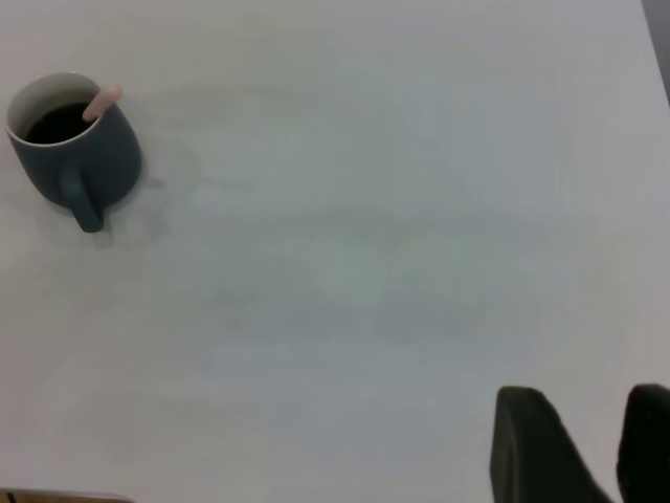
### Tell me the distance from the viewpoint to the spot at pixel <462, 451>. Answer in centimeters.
Approximately 46.1 centimetres

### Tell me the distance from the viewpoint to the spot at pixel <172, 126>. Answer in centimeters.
Approximately 60.7 centimetres

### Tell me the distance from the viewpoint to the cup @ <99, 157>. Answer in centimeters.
Approximately 52.0 centimetres

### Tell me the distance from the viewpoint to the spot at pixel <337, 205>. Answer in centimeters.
Approximately 56.5 centimetres

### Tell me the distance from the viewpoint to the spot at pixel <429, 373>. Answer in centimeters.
Approximately 48.9 centimetres

